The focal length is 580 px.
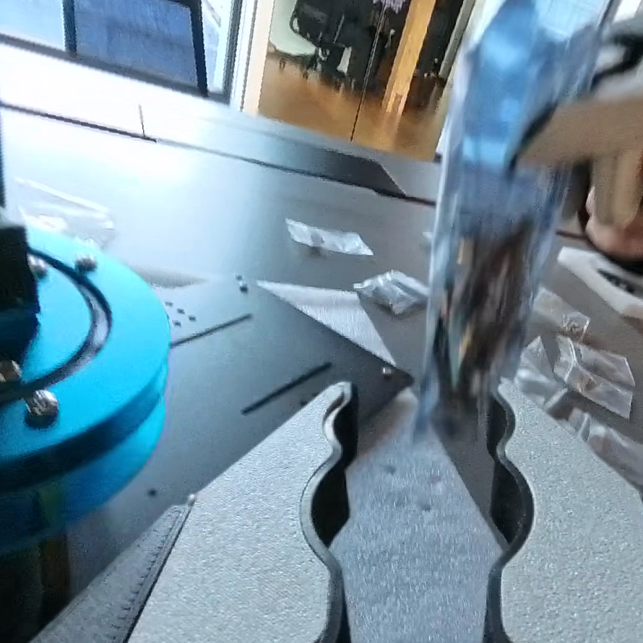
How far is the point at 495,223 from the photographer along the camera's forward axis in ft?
0.698

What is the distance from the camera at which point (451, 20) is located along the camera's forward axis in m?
3.868

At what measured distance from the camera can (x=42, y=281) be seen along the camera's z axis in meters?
0.189

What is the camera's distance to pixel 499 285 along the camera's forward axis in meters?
0.226

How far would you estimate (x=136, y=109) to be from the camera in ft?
2.058

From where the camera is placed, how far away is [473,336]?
0.227 meters

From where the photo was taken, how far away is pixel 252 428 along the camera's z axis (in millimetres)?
256

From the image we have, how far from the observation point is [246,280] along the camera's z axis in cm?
37.5

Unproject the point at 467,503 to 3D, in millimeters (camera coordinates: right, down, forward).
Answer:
(69, 85, 254)

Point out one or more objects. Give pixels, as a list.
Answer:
- clear plastic bag (490, 225)
